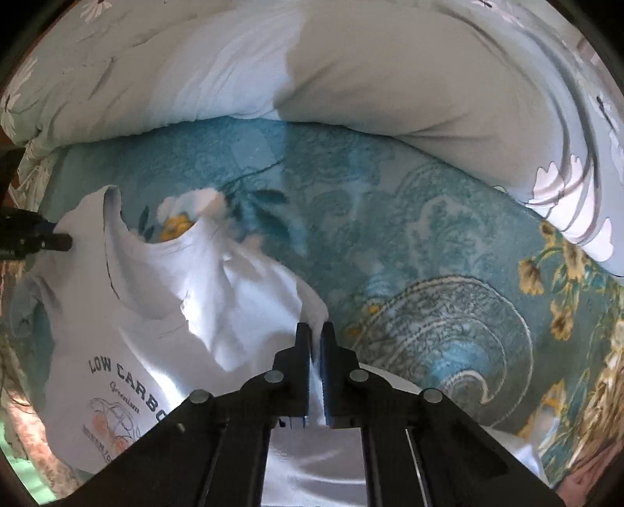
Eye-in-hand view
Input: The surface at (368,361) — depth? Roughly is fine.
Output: 0.12m.
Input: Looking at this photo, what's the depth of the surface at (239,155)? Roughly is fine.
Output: 0.15m.
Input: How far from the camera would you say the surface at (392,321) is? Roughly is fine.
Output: 0.12m.
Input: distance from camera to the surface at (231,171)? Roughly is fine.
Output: 0.15m.
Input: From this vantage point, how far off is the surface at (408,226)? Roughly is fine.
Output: 0.13m.
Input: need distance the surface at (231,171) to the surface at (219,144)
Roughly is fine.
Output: 0.03m.
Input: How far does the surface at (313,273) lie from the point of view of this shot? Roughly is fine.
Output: 0.13m.
